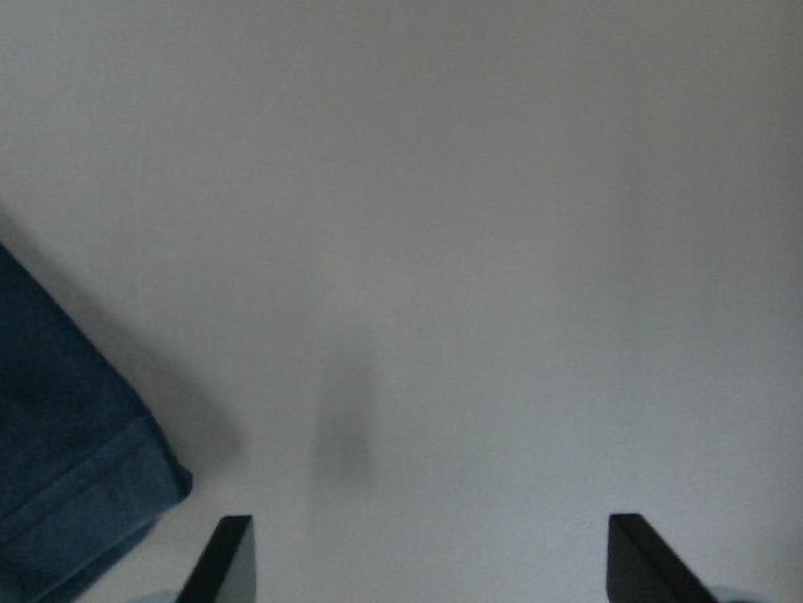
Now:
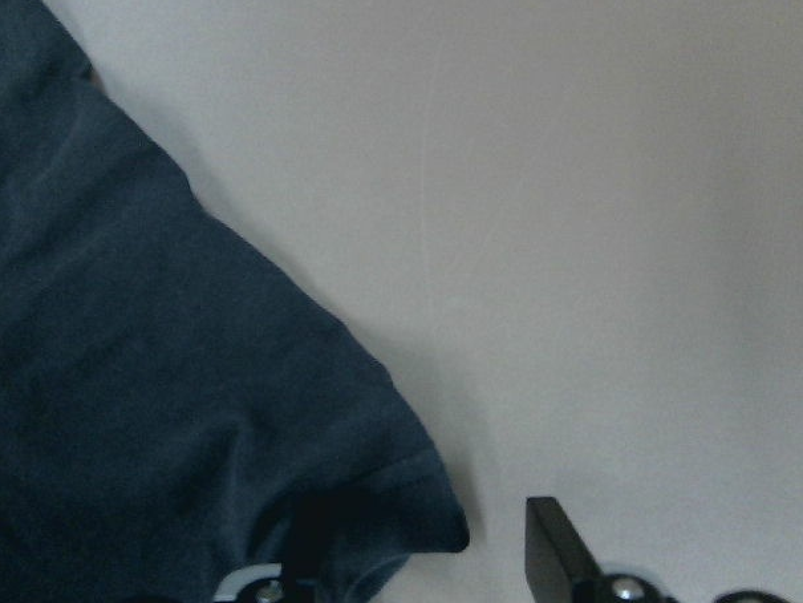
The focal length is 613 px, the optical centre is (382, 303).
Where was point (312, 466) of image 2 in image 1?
out of view
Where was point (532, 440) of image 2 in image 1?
[222, 394]
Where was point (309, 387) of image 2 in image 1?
[2, 333]
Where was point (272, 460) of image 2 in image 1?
out of view
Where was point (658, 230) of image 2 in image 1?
[370, 213]
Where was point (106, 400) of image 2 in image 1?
out of view
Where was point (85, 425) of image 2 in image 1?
out of view
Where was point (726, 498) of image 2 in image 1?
[391, 452]
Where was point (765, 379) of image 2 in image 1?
[442, 352]
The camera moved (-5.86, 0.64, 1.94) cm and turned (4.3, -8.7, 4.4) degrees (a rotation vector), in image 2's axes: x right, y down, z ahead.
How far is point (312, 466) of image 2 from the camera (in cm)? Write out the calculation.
Same point in image 1: out of view, so can't triangulate
Depth by eye ≈ 15.8 cm
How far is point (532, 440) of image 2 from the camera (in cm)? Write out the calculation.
Same point in image 1: (222, 394)
Lens distortion: small
Corrected for the turn = (222, 394) rotated by (-4.3, 8.7, -4.4) degrees = (326, 447)
Parallax in x = 326 - 532 = -206 px
Pixels from centre = 326 - 382 = -56 px
Depth = (focal length · move right - pixels from centre · move ahead) / parallax = (613 · (-5.86) - (-56) · 1.94) / (-206) = (-3592.18 - (-108.64)) / (-206) = -3483.54 / (-206) = 16.9 cm
